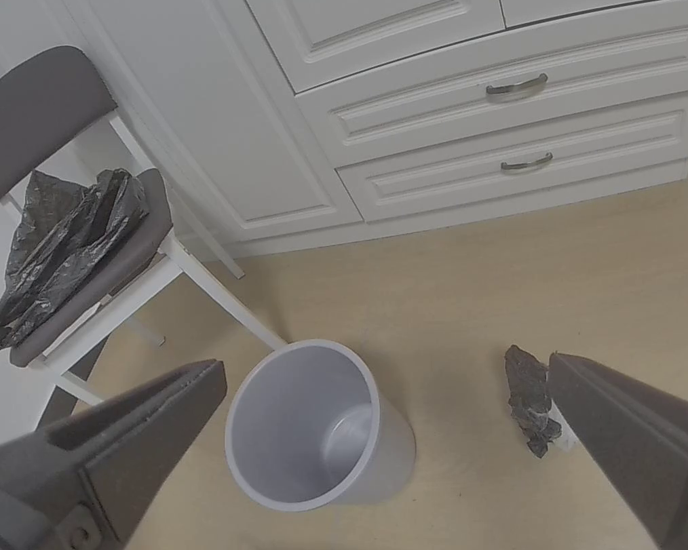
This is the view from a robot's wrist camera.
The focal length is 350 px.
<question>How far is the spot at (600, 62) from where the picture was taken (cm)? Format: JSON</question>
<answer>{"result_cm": 41.6}</answer>
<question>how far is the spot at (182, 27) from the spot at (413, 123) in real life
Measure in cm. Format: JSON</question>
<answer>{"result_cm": 47.9}</answer>
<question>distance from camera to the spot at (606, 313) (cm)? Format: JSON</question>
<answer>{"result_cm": 55.3}</answer>
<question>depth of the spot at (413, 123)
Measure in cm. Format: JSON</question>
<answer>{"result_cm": 60.3}</answer>
